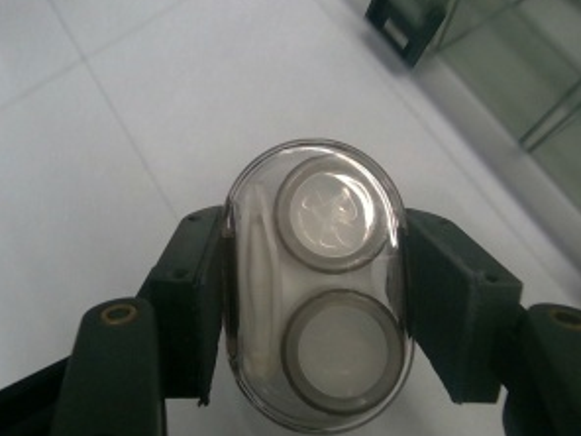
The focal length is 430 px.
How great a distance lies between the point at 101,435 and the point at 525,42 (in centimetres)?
17.8

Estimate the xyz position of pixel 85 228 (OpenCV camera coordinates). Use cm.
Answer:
(-7.4, 0.4, 15.1)

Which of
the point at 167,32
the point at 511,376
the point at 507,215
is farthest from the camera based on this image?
the point at 167,32

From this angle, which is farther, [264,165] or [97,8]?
[97,8]

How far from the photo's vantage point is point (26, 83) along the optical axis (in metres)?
0.17

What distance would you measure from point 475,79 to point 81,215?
15.1cm

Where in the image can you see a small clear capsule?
[315, 281]

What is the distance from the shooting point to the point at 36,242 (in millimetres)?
151

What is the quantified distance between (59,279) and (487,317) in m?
0.14

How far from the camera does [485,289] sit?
2.64 inches

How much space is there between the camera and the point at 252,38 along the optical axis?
0.17 meters

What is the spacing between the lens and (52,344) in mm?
141

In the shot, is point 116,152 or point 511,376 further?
point 116,152

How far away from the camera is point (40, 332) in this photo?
14.2 centimetres

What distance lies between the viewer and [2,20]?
0.592ft

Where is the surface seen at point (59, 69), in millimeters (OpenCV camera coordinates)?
(-95, -61, 171)

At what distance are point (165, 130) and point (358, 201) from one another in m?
0.10

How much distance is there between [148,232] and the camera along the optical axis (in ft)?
0.49
